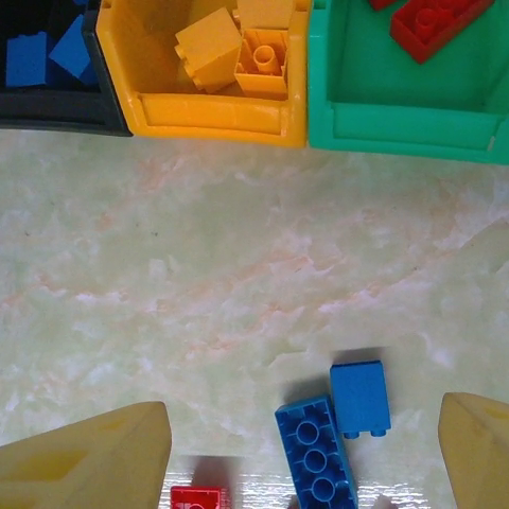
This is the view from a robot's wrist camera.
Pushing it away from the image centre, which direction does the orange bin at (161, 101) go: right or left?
left
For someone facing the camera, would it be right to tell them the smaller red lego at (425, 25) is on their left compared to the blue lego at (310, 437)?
yes
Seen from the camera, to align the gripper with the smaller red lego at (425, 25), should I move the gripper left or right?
right
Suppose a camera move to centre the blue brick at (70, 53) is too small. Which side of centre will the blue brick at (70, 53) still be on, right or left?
left
